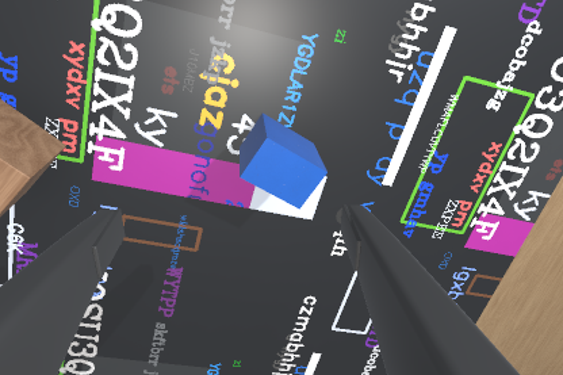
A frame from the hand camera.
The horizontal offset in the image from the tool tip to the block at (280, 161) is 2 centimetres right.
With respect to the gripper tips, the lateral displacement of the surface at (81, 117) is 10 centimetres left.
Using the gripper's own axes, the move from the fingertips to the surface at (406, 111) is 11 centimetres right, 0 centimetres up and 12 centimetres forward.
Along the tool axis, the block at (280, 161) sits beyond the tool tip by 7 centimetres.
For the fingertips to be even with the surface at (81, 117), the arm must advance 11 centimetres.
